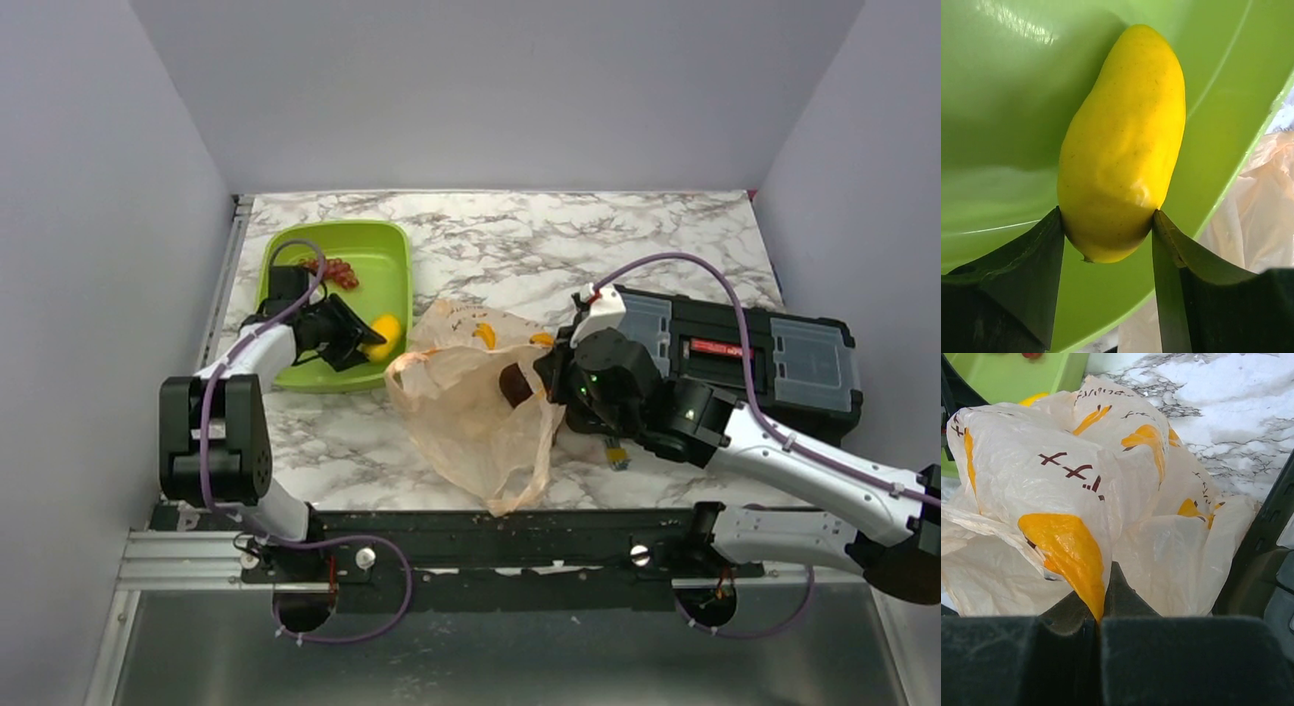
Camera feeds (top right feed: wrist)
Can you tell how far the mango at 1124,140 is from the camera? Answer in a sentence.
Answer: The camera is 0.121 meters from the mango at 1124,140.
Calculate the distance from the green tray at 972,110 to the spot at 1248,152. Tell me briefly.
Answer: Looks like 0.145 meters.
How far is the green tray at 972,110 from me, looking through this camera? Tell me briefly.
Answer: About 0.134 meters from the camera.
Estimate depth: the spot at 1075,274. Tell me briefly.
Answer: Close to 0.180 meters.
How much further away from here is the spot at 1003,186 than the spot at 1111,223? Tell me briefly.
Answer: About 0.041 meters further away.
Report the depth value at the spot at 1014,46. Answer in a sentence.
Answer: The spot at 1014,46 sits about 0.131 meters away.
